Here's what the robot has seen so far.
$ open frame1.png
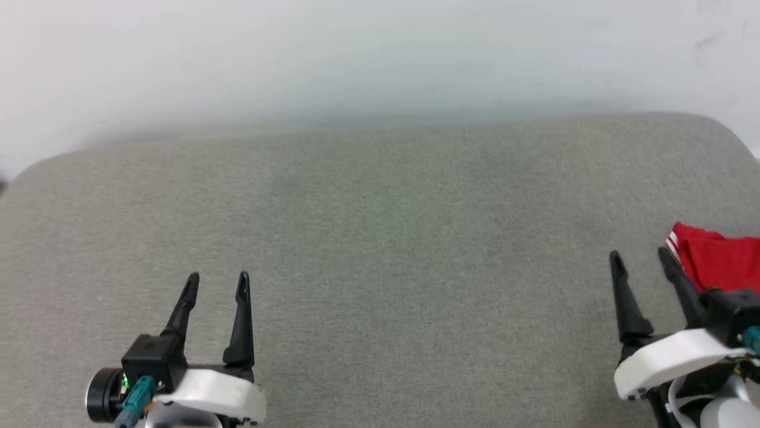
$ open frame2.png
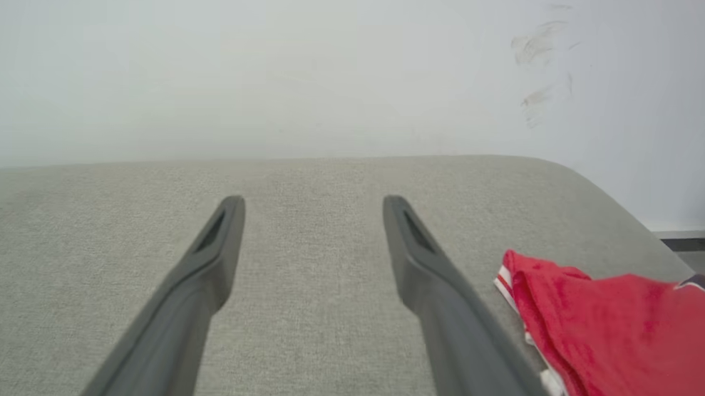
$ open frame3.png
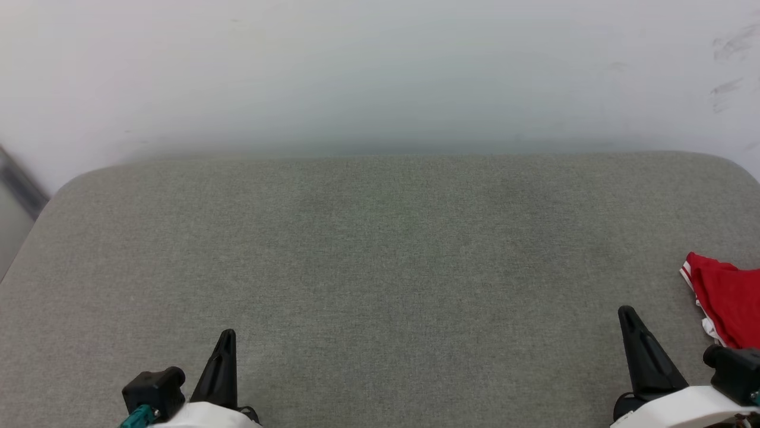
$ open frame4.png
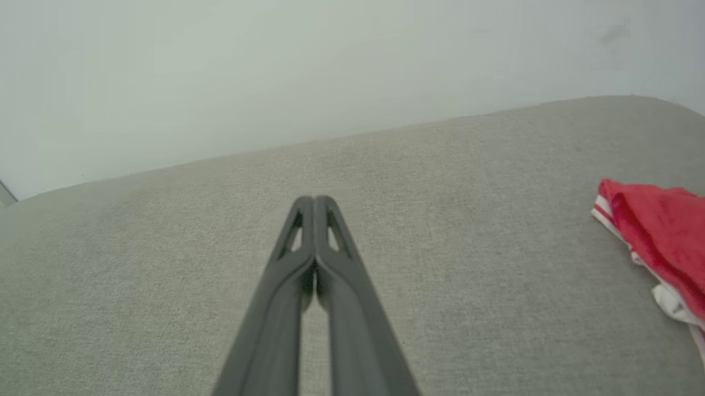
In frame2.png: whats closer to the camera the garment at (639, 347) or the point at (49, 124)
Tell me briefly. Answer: The nearer one is the garment at (639, 347).
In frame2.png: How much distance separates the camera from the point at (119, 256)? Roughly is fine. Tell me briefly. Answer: 0.29 m.
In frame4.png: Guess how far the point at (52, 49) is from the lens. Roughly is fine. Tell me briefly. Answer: About 0.62 m.
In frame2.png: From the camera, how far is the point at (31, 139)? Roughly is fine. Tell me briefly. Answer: 0.62 m or so.
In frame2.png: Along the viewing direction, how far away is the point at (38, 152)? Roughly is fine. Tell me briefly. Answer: 0.64 m.
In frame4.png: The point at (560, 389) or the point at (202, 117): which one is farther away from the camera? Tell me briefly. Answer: The point at (202, 117) sits farther back.
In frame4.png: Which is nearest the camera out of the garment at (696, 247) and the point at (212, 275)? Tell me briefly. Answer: That's the garment at (696, 247).
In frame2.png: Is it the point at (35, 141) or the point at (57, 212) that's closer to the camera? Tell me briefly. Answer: Pretty sure it's the point at (57, 212).
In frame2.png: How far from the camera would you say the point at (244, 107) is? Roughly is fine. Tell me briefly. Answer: 0.61 m, roughly.
